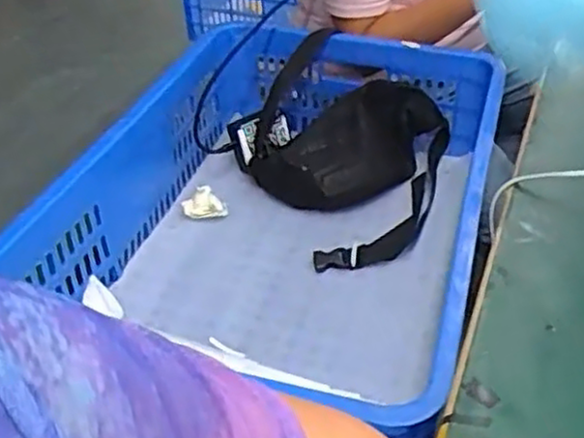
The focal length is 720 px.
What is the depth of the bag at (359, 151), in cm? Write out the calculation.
Endpoints: (429, 96), (317, 273)
Physical span: about 26.9 cm
Span in pixels = sqrt((429 - 317)^2 + (273 - 96)^2) = 209 px
Distance from the camera = focal length * physical span / span in pixels = 720 * 26.9 / 209 = 92.7 cm
